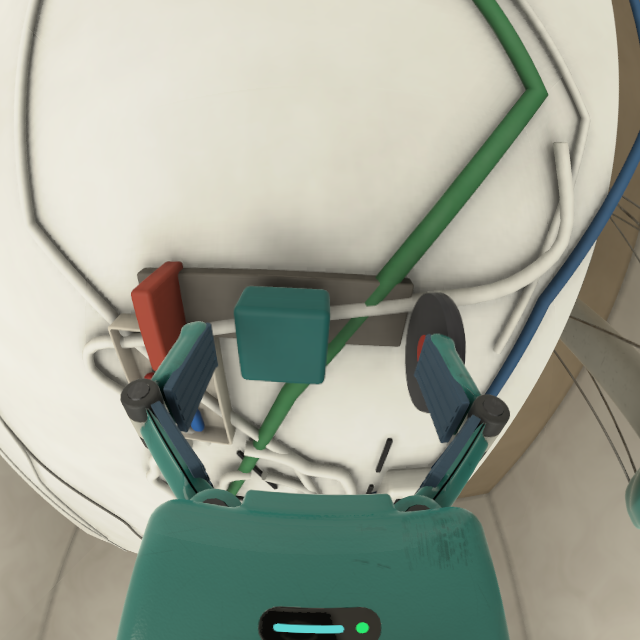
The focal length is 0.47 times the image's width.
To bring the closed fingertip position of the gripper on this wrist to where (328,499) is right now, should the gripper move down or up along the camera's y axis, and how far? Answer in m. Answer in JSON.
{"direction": "down", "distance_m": 0.024}

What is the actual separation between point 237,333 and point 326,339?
47 millimetres

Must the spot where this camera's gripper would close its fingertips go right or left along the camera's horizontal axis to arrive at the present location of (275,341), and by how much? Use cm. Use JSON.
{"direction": "left", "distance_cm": 2.2}

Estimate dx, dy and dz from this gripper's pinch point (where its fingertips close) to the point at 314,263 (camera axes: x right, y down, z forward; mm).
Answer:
(-3, -50, 54)

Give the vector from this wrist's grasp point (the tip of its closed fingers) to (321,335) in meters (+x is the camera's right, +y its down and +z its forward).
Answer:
(0.002, -0.006, 0.016)

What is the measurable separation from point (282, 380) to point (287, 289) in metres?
0.052

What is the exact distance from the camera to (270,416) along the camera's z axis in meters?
0.251

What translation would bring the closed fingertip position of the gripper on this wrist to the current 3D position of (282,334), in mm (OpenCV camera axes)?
(-18, -6, 16)

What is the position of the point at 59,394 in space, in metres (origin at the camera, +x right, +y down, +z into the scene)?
(-0.337, 0.096, 0.274)

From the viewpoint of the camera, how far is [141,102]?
13.0 centimetres

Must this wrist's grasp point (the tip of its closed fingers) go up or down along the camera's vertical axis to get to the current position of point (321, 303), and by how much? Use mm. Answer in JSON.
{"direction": "up", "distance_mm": 22}

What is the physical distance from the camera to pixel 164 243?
181 mm

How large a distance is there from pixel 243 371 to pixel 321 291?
6.4 centimetres

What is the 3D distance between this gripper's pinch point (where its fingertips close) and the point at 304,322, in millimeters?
19

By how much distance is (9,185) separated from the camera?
142 millimetres

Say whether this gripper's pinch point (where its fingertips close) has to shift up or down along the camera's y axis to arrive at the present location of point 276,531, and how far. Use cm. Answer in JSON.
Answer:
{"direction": "down", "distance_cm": 2.4}

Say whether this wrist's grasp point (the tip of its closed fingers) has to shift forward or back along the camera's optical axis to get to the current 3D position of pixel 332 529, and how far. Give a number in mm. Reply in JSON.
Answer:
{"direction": "back", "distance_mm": 90}

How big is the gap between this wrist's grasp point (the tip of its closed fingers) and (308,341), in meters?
0.019

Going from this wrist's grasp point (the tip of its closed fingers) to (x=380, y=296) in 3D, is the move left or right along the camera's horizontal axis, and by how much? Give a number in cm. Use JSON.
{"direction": "right", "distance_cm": 3.9}

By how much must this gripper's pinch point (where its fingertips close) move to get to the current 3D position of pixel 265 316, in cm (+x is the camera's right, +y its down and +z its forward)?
(-2.6, -1.5, 1.1)
